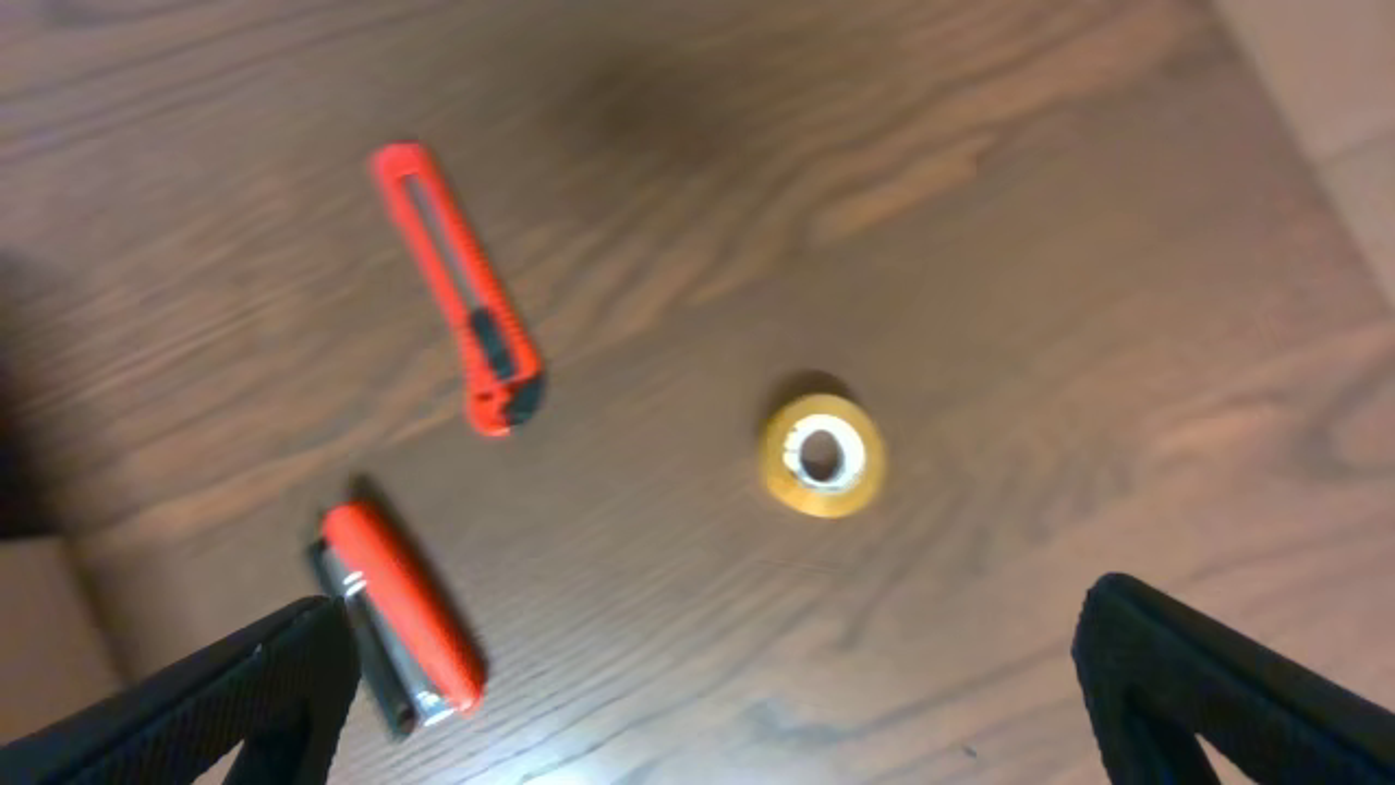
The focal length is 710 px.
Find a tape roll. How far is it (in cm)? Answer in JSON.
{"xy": [831, 491], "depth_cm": 32.3}
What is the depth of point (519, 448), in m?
0.329
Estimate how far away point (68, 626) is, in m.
0.290
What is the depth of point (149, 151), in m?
0.331
